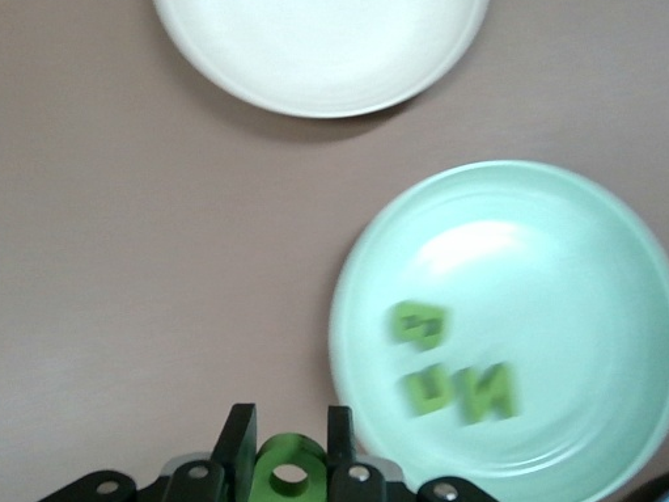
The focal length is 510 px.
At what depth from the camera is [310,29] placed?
317 millimetres

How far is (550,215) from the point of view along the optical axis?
1.008 ft

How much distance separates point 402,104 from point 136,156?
0.166 meters

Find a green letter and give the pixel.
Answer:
[289,476]

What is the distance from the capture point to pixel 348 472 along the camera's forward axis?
120 millimetres

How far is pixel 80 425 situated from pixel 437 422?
20.6 cm

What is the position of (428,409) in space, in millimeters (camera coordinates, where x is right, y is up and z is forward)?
(54, -91, 292)

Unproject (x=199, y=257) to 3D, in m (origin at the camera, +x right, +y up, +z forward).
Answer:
(-0.080, -0.004, 0.300)

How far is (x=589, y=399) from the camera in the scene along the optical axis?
300mm

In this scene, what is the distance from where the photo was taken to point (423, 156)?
0.316 metres

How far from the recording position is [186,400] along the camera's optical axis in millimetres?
290

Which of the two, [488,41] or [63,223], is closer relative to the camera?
[63,223]

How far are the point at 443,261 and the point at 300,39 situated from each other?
16.2cm

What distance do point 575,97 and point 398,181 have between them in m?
0.128

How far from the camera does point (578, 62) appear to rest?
330 millimetres

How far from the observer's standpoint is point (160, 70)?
31.1cm

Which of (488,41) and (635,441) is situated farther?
(488,41)
